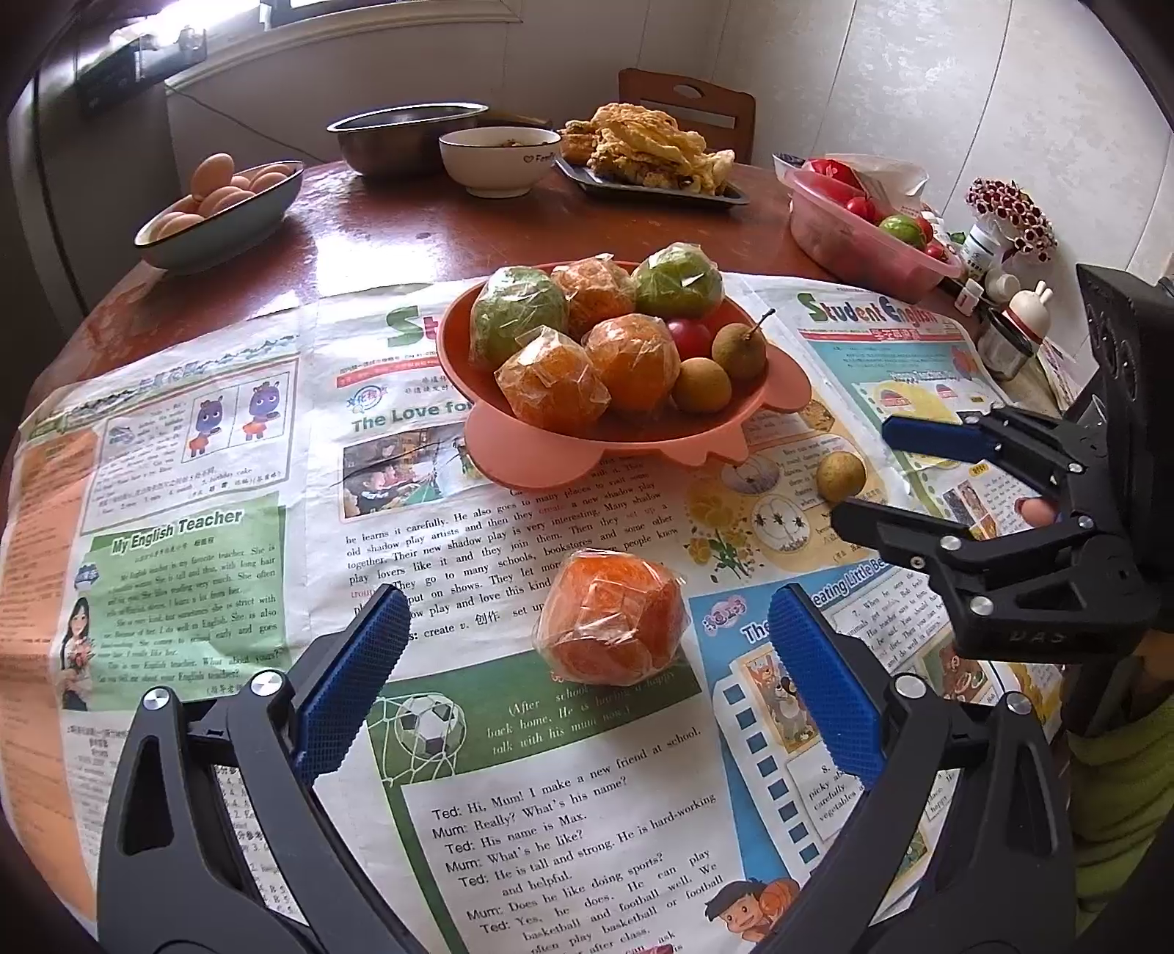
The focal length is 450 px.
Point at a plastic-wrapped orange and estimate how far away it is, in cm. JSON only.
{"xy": [613, 621], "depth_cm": 10.7}
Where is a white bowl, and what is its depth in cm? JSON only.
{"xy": [499, 158], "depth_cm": 30.7}
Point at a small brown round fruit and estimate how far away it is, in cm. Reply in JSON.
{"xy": [841, 475], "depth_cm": 17.3}
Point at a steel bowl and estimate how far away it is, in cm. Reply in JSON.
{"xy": [403, 136], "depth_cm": 33.1}
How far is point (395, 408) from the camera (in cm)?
18.1
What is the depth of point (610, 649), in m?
0.104
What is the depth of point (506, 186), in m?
0.342
